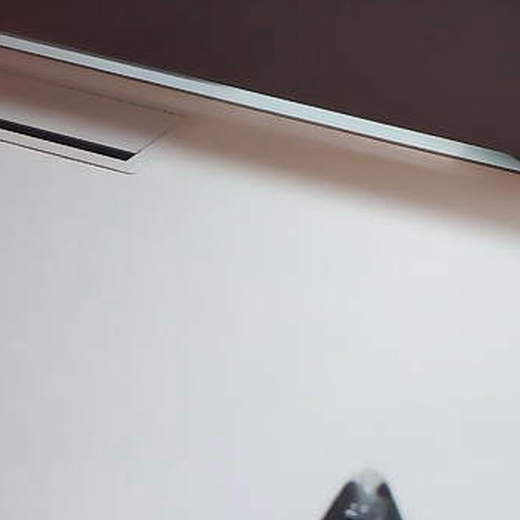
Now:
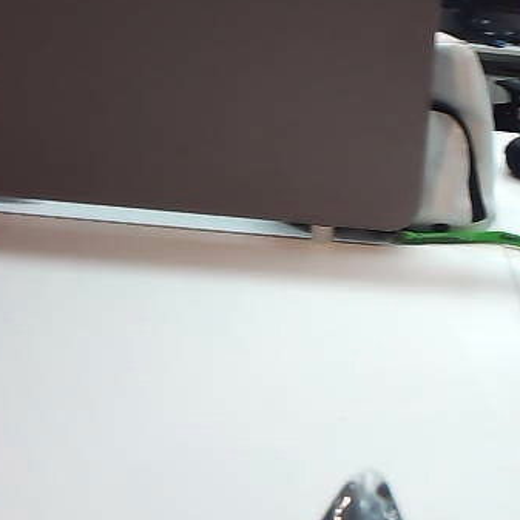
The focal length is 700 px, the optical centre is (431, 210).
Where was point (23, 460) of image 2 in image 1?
[253, 481]
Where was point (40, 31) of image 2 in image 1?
out of view
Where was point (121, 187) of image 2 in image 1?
[333, 89]
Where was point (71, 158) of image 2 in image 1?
[284, 49]
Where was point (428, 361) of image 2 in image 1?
out of view
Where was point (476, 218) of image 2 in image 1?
out of view
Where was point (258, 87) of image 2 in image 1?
out of view
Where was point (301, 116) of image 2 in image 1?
out of view
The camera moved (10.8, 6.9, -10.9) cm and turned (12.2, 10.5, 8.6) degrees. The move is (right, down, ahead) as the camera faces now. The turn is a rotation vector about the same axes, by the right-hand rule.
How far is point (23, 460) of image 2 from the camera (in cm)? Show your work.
In image 1: (253, 481)
Lens distortion: small
With the camera's turn undone = (253, 481) rotated by (-12.2, -10.5, -8.6) degrees = (140, 738)
Shift in y = 738 - 460 = 278 px
Pixels from centre = 738 - 210 = 528 px
Depth = (focal length * move down - pixels from centre * move ahead) / shift = (700 * 6.9 - 528 * (-10.9)) / 278 = (4830 - (-5755.2)) / 278 = 10585.2 / 278 = 38.1 cm
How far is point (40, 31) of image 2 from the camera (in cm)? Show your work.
In image 1: out of view, so can't triangulate
Depth by eye ~ 65.4 cm
